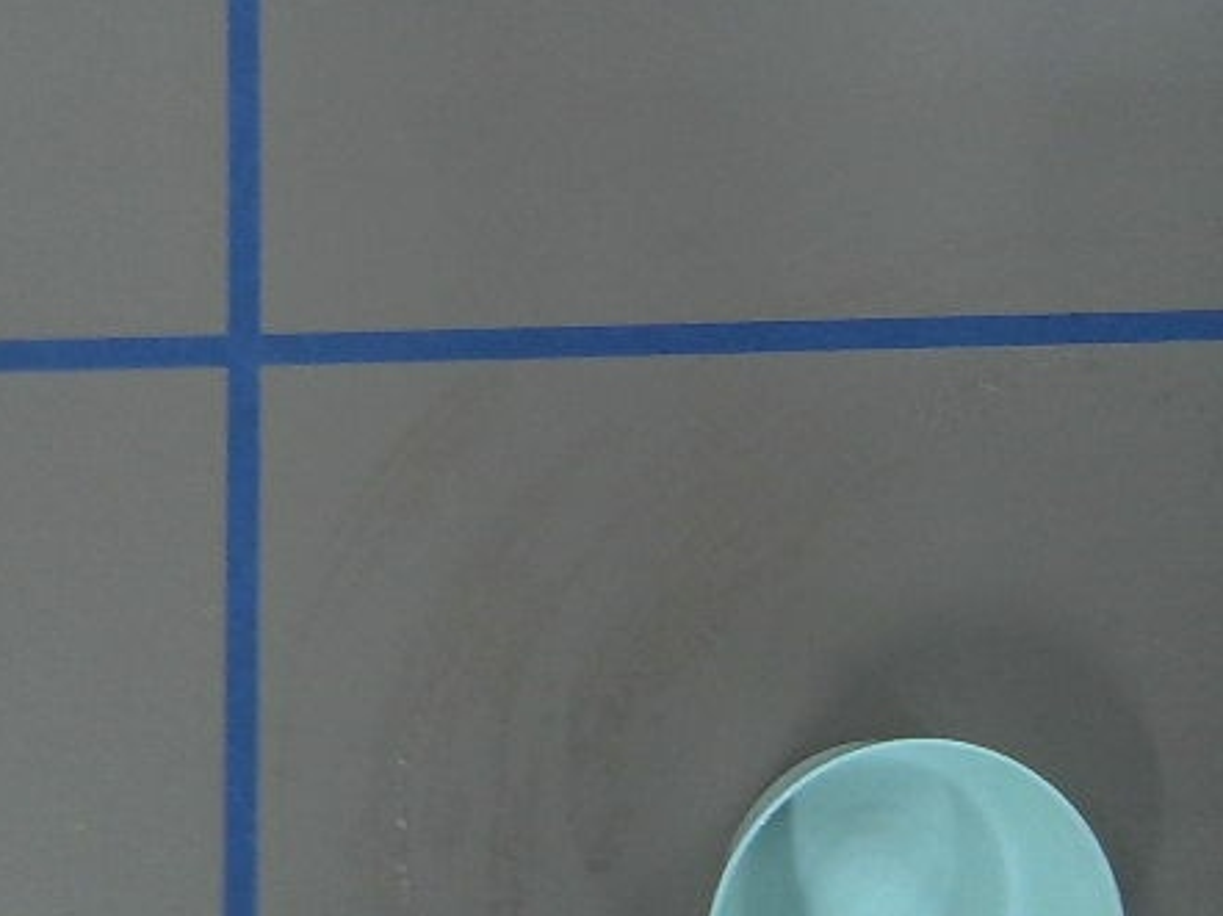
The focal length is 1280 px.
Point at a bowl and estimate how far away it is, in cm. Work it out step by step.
Location: (917, 884)
Edges: (723, 873), (1113, 873)
Span in pixels = 1113 - 723 = 390 px
Actual span: about 11.6 cm
Depth = focal length * actual span / span in pixels = 1280 * 11.6 / 390 = 38.1 cm
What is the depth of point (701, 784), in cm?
40.4
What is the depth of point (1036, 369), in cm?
42.1
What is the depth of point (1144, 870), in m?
0.412
